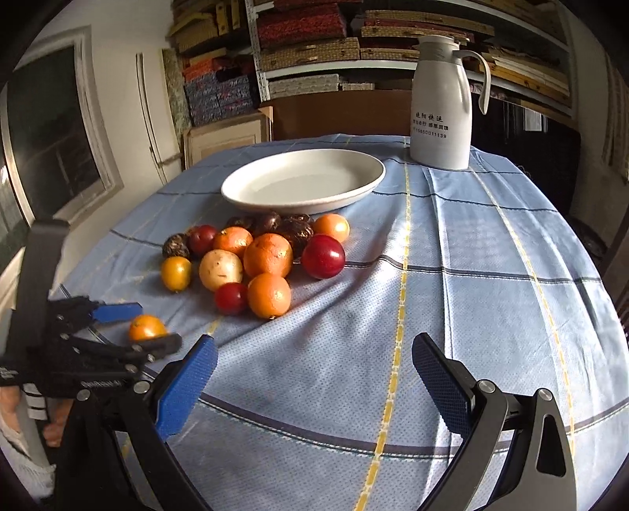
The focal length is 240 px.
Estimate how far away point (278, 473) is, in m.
0.102
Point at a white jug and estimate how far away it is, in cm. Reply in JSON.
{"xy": [442, 98], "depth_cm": 33.4}
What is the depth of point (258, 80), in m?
1.055
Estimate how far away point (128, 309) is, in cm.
19.6
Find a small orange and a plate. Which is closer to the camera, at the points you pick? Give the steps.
Small orange: pixel (330, 224), depth ≈ 24.5 cm
Plate: pixel (311, 181), depth ≈ 39.3 cm
Comparison: 24.5 < 39.3
Closer: small orange
